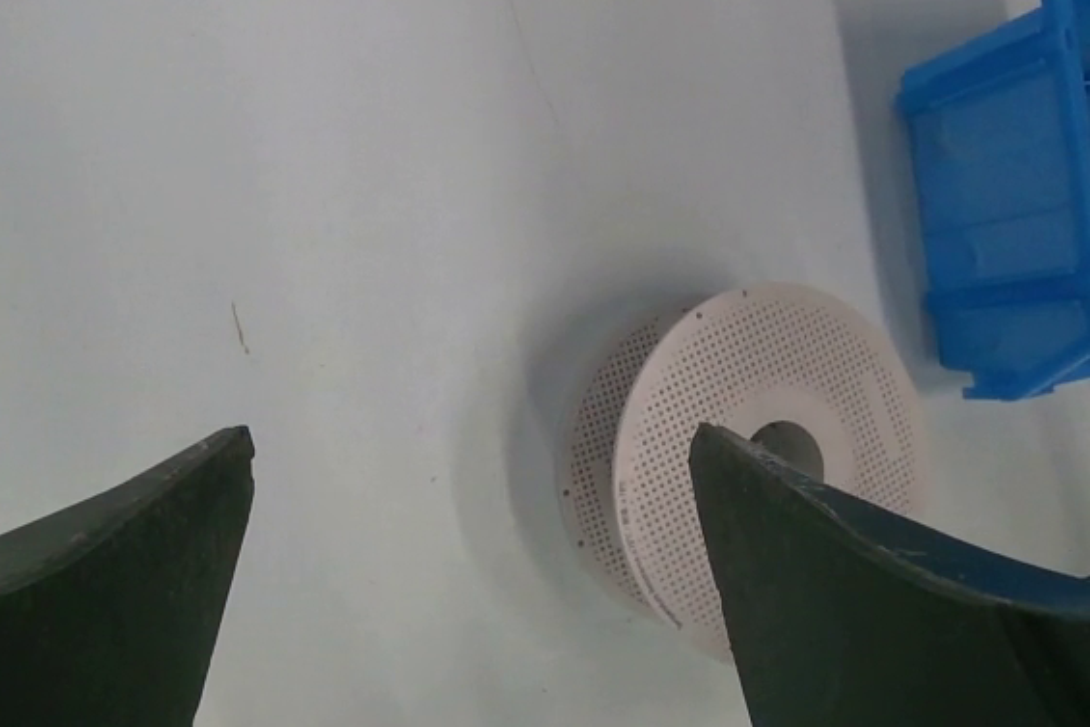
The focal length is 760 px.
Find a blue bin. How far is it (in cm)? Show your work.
Location: (994, 108)
Opposite edges: (993, 31), (993, 398)
Apparent size = 398 - 31 = 367 px
Physical size ~ 22.3 cm
Depth = focal length * physical size / apparent size = 760 * 22.3 / 367 = 46.2 cm
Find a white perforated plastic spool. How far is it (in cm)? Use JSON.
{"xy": [763, 355], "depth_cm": 39.0}
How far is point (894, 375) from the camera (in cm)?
41.8
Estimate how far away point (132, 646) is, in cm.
9.7
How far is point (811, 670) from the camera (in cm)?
9.6
